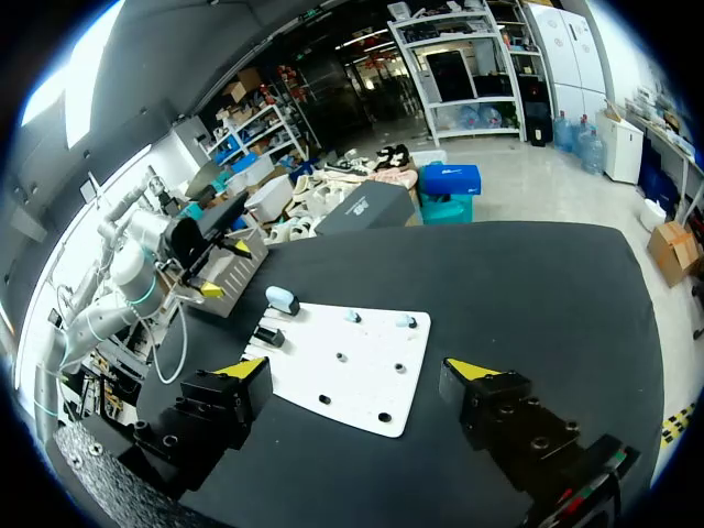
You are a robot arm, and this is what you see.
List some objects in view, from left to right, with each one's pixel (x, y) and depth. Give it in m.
black plastic part: [275, 338]; 0.321 m
light blue plastic part: [279, 298]; 0.350 m
white shoe: [281, 232]; 1.017 m
white shoe: [300, 230]; 0.983 m
white board: [356, 367]; 0.272 m
blue box: [437, 179]; 1.131 m
teal plastic bin: [459, 209]; 1.090 m

